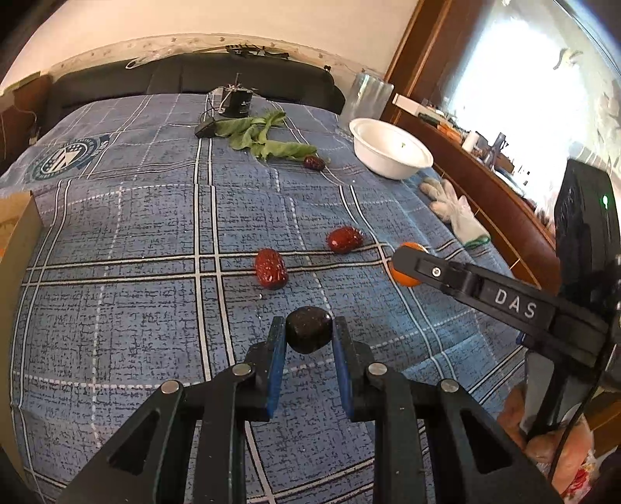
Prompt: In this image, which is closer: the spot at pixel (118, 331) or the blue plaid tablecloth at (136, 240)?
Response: the spot at pixel (118, 331)

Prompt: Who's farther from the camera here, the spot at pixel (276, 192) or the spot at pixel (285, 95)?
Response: the spot at pixel (285, 95)

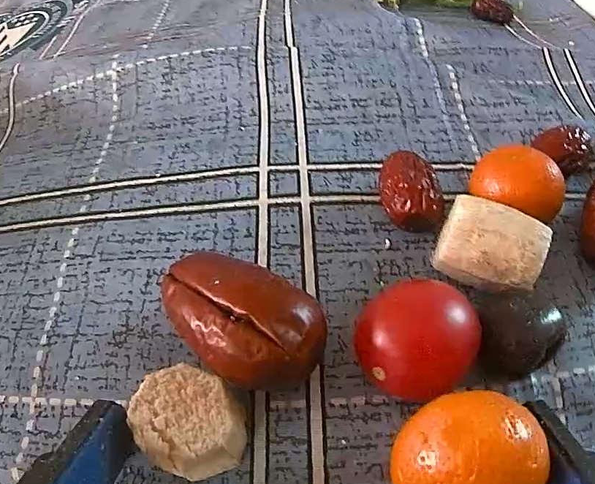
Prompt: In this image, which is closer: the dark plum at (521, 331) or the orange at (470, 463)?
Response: the orange

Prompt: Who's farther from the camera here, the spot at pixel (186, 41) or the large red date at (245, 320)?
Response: the spot at pixel (186, 41)

